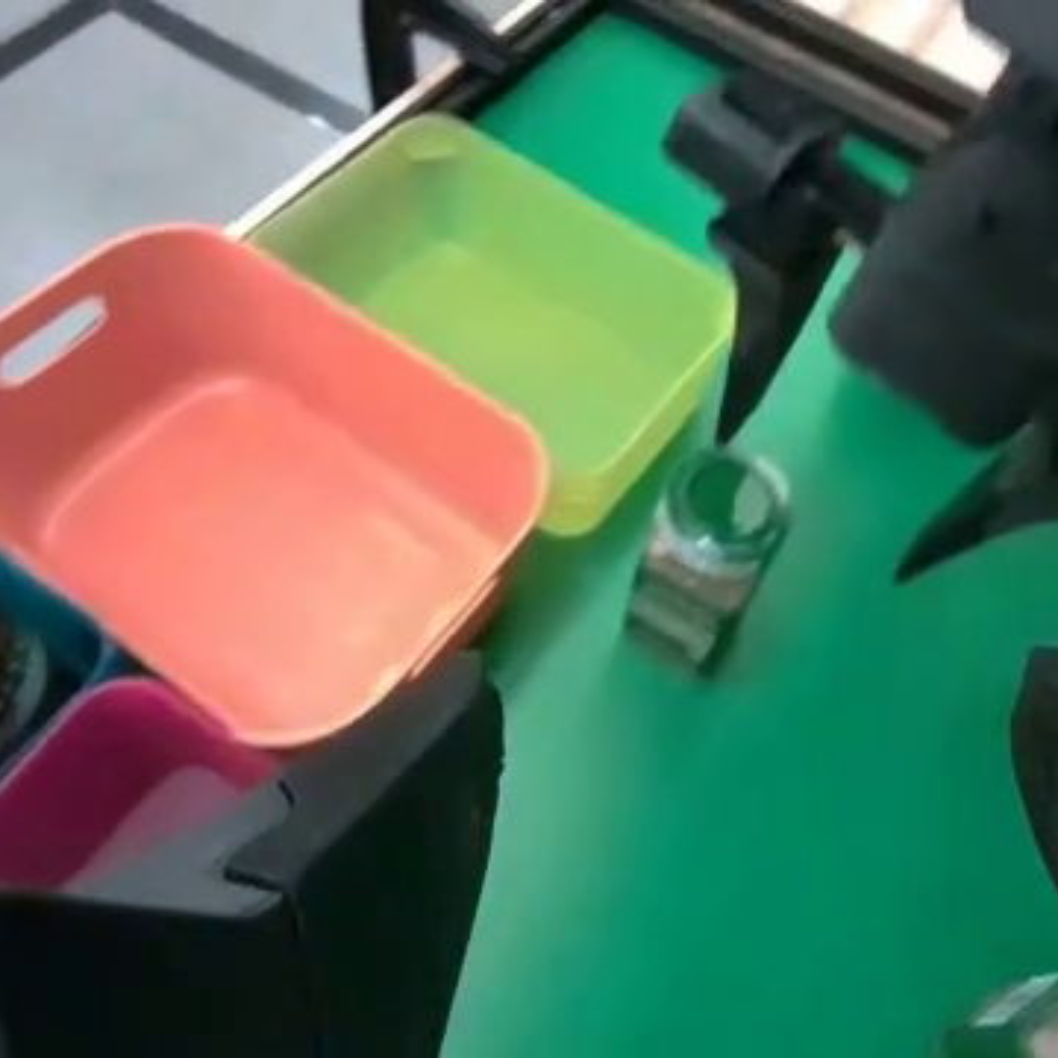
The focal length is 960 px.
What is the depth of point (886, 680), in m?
0.413
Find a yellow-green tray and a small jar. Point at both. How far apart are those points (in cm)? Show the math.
Yellow-green tray: pixel (603, 268), depth ≈ 44.7 cm
Small jar: pixel (709, 553), depth ≈ 32.1 cm
Gap in the image plane ≈ 13.9 cm
Depth gap = 44.7 − 32.1 = 12.6 cm
Distance = √(gap in the image plane² + depth gap²) = √(13.9² + 12.6²) = 18.8 cm
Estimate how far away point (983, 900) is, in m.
0.373
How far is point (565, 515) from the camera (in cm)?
40.1
